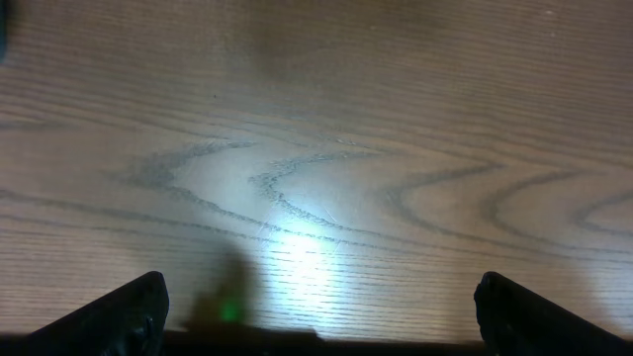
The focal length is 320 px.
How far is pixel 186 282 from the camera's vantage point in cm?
29.4

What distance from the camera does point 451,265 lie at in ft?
1.05

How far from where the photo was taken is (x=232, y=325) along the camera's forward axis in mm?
314

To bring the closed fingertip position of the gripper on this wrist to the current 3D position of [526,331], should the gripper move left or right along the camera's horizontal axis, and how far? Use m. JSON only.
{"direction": "right", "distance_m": 0.046}

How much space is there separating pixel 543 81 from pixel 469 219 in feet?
0.45

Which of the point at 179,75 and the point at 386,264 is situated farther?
the point at 386,264

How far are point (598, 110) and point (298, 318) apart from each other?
0.34 metres

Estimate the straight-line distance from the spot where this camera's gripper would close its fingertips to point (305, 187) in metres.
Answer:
0.19

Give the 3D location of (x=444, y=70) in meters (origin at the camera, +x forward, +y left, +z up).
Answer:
(0.264, -0.104, 0.089)

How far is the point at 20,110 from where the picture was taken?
238 millimetres

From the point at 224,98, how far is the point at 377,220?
0.557ft

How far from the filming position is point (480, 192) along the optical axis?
30.1 cm

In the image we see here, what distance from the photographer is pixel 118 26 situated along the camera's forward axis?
0.23 m

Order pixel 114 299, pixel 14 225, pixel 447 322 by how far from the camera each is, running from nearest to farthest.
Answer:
1. pixel 114 299
2. pixel 14 225
3. pixel 447 322

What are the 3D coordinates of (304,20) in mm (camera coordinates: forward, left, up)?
(242, 11, 120)

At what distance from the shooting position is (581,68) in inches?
10.91

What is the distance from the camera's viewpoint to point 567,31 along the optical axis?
0.27 meters

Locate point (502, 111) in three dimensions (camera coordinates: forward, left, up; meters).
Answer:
(0.280, -0.162, 0.059)

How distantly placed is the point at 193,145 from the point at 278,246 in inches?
4.54

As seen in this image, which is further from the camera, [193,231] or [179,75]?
[193,231]

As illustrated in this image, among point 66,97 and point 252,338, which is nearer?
point 66,97

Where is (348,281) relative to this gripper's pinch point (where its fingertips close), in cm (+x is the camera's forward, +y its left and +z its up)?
(21.8, -3.0, -6.7)

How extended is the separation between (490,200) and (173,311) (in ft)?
1.05

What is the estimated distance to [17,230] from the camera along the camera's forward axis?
0.26 metres

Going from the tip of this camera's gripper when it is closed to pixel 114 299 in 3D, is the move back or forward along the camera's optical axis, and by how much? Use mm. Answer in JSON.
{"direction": "back", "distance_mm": 18}

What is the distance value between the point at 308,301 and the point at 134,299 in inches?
9.90

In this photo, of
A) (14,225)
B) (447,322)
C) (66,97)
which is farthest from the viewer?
(447,322)
